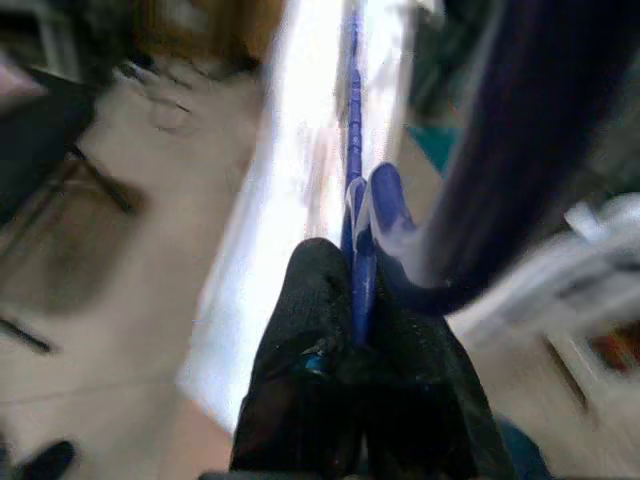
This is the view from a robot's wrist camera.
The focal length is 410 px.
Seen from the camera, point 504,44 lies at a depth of 6.1cm.
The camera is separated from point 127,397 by 82.9cm.
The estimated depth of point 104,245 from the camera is 100.3cm.
